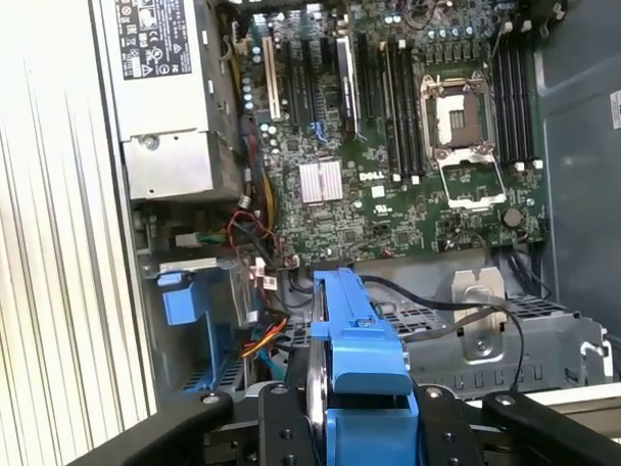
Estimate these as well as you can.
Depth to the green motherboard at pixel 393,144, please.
45.1 cm
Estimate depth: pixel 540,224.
46.3 cm
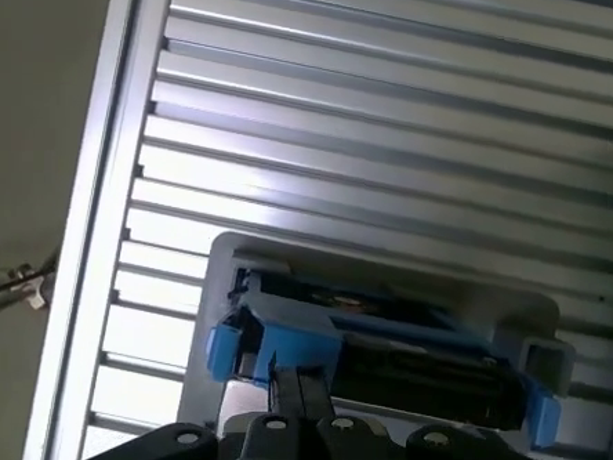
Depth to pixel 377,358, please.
18.8 cm
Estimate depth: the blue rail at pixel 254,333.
18.7 cm
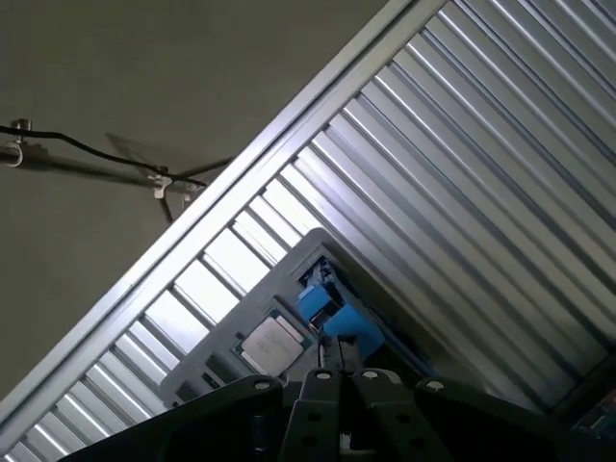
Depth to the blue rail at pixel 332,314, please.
19.7 cm
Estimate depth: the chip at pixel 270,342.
32.4 cm
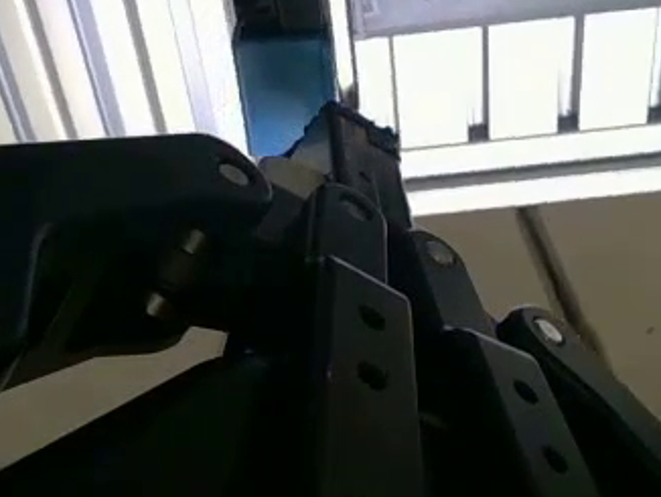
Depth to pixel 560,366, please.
11.2 cm
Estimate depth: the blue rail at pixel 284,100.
17.0 cm
